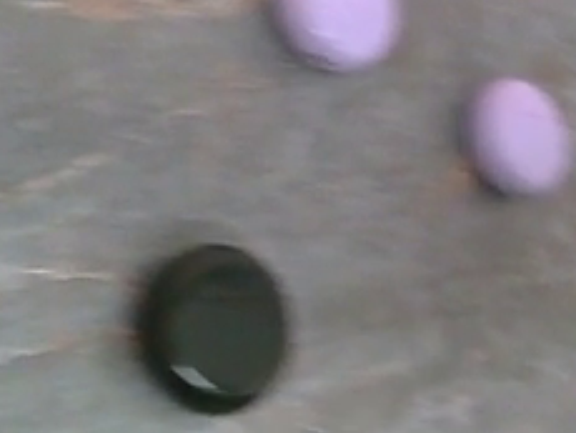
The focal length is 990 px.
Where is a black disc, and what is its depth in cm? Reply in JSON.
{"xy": [209, 319], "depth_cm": 27.9}
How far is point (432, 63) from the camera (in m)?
0.405
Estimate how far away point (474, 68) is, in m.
0.424
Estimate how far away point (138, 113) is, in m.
0.304
